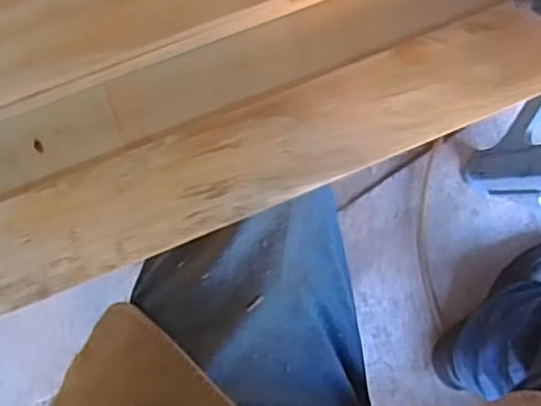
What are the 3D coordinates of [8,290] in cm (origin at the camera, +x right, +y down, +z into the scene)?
(-14.9, 4.8, 37.4)

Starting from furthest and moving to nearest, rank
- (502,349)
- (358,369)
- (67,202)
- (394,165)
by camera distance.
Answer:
(394,165) → (502,349) → (358,369) → (67,202)

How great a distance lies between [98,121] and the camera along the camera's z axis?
394mm

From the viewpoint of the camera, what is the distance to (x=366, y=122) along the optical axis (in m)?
0.396

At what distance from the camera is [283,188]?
1.281 ft

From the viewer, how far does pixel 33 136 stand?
38.8 centimetres

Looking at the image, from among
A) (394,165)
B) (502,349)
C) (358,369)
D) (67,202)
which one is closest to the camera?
(67,202)

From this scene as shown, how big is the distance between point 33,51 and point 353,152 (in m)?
0.191

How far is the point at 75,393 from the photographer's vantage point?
47.1 centimetres

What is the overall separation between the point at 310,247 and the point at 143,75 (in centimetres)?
17.6

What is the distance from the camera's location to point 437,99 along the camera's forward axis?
40.1 centimetres

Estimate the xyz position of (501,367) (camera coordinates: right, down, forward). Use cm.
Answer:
(27.7, 19.5, 84.0)

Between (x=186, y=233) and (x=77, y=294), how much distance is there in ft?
2.123

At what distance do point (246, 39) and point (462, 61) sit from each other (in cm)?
13.3

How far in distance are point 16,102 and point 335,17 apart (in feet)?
0.650

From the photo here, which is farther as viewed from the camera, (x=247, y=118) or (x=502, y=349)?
(x=502, y=349)

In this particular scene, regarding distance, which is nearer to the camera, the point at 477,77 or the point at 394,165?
the point at 477,77

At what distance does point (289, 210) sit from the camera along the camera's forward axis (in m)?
0.482

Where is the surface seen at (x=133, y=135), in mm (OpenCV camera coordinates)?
(-84, -42, 397)

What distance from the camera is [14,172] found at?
15.30 inches

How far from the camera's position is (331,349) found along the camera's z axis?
49.0 centimetres

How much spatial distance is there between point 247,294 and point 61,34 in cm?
21.1
